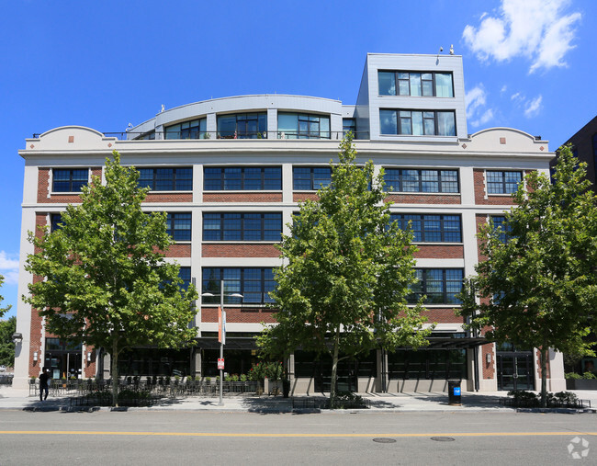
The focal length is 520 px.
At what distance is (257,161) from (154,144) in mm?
7143

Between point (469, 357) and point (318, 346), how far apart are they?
44.5 ft

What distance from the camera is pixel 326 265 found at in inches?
887

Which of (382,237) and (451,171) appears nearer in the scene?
(382,237)

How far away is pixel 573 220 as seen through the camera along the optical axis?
78.6 ft

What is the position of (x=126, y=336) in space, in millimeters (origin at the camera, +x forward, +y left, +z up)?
(23891, 7941, -4785)

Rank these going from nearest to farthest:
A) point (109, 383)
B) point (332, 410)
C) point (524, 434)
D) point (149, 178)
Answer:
point (524, 434) → point (332, 410) → point (109, 383) → point (149, 178)

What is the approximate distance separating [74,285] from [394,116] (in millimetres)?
24527

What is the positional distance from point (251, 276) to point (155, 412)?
491 inches

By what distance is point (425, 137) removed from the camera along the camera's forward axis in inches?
1447

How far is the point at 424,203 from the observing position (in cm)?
3469

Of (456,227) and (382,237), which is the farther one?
(456,227)

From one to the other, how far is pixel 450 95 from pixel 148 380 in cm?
2850

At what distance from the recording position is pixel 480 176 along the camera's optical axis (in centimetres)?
3519

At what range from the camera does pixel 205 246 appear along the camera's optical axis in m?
33.9

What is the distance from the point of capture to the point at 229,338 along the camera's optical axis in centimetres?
3109

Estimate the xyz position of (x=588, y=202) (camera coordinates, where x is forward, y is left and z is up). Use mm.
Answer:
(24656, -13789, 1442)

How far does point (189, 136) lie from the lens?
1608 inches

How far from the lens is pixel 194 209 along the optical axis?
34344mm

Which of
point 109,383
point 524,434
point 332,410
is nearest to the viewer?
point 524,434

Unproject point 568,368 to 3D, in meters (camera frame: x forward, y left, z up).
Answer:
(40.81, -21.23, -10.63)

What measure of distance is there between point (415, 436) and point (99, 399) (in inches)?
617

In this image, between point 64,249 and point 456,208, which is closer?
point 64,249
